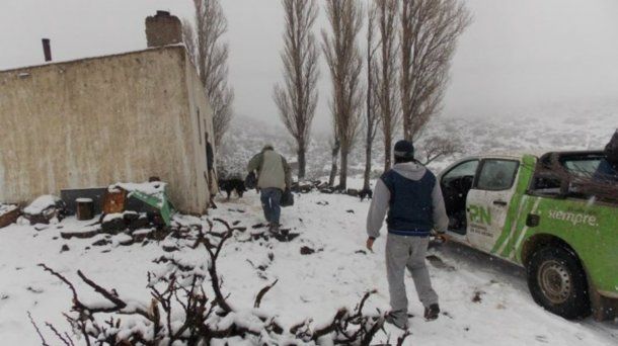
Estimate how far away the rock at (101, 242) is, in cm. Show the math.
Edges: (91, 243), (111, 241)
Physical size ≈ 32.1 cm
Size in the image = √((111 − 91)² + (243 − 241)²) = 20 px
Focal length ≈ 400 px
Distance from the camera = focal length × physical size / size in the image = 400 × 32.1 / 20 = 642.0 cm
